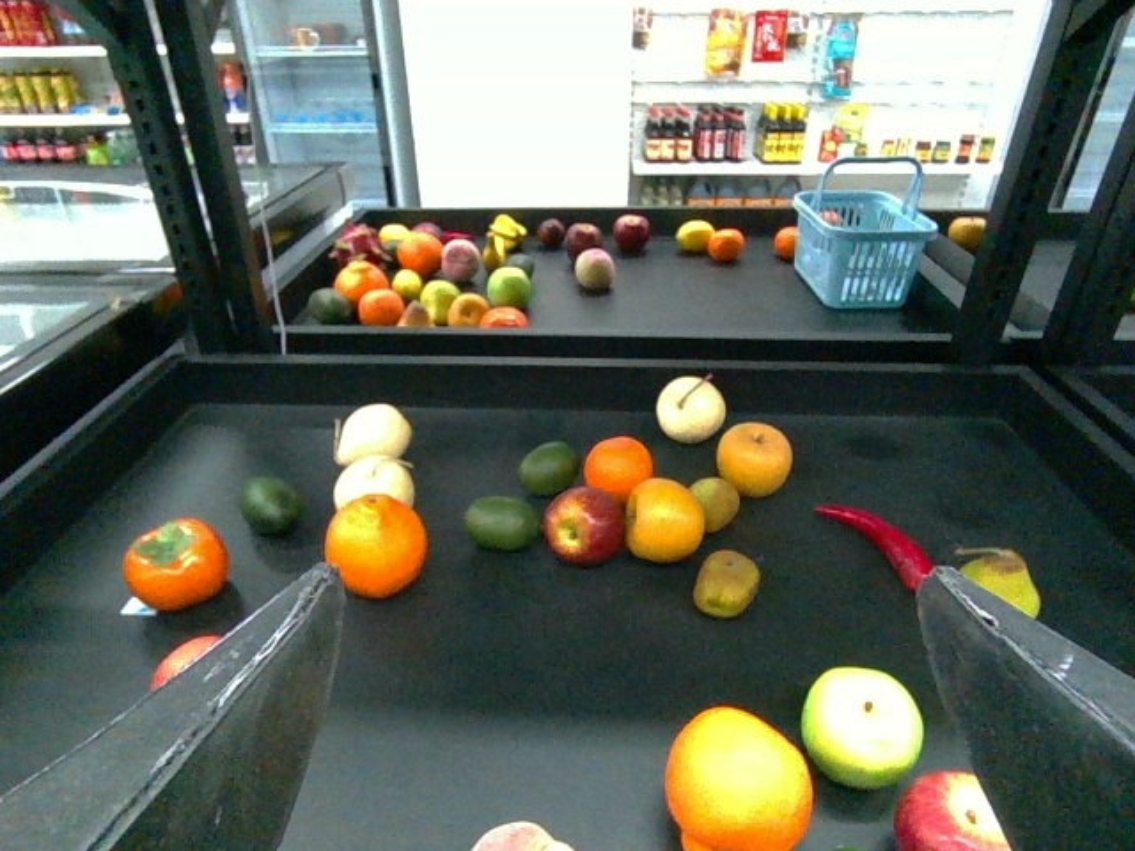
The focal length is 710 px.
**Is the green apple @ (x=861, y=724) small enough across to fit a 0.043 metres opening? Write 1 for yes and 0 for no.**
0

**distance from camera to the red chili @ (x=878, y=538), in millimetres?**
769 millimetres

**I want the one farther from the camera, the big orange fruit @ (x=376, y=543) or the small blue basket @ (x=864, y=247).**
The small blue basket

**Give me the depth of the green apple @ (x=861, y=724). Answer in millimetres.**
512 millimetres

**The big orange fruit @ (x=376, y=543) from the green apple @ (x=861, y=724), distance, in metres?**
0.436 metres

